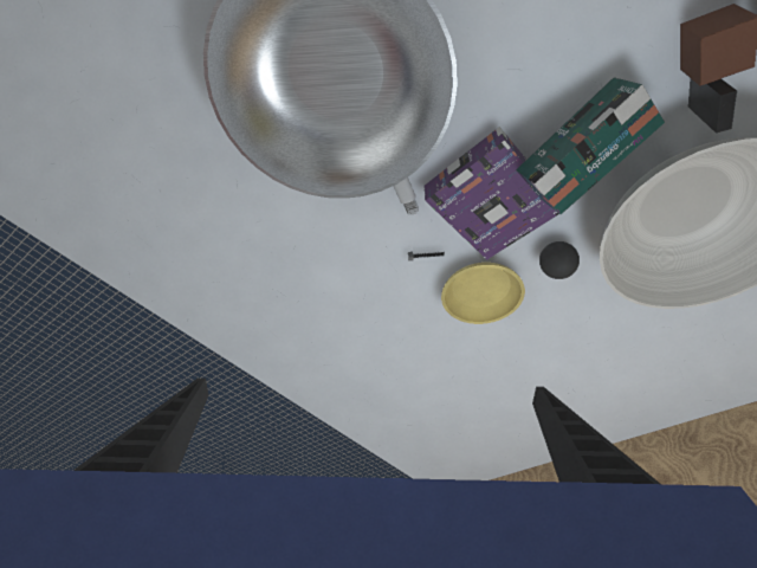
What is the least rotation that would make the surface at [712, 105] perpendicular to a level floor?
0 deg
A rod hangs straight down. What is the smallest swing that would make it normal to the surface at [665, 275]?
51 deg
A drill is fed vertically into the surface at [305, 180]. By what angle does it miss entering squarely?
62 deg
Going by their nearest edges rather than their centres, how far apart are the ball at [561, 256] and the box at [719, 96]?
0.15 metres
